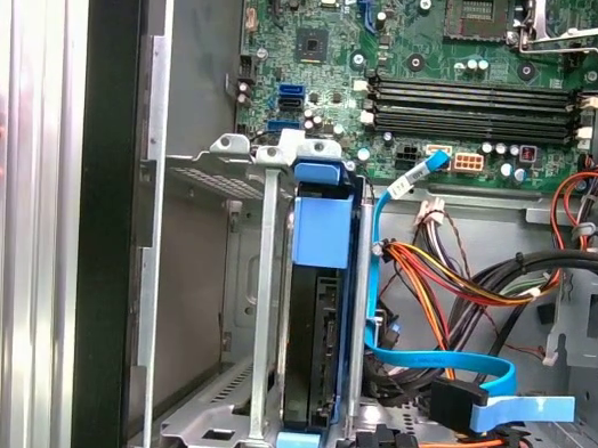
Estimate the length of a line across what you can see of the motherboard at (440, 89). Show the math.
Real size ≈ 23.0 cm
Opposite edges: (239, 79), (594, 98)
Apparent size = √((594 − 239)² + (98 − 79)²) = 356 px
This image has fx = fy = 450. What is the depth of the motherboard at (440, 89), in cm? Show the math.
Distance from the camera = focal length × real size ÷ apparent size = 450 × 23.0 ÷ 356 = 29.1 cm
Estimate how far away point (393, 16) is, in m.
0.303
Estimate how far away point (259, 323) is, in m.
0.179
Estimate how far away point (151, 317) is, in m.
0.166
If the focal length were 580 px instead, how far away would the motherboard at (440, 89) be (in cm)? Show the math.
Distance from the camera = focal length × real size ÷ apparent size = 580 × 23.0 ÷ 356 = 37.5 cm
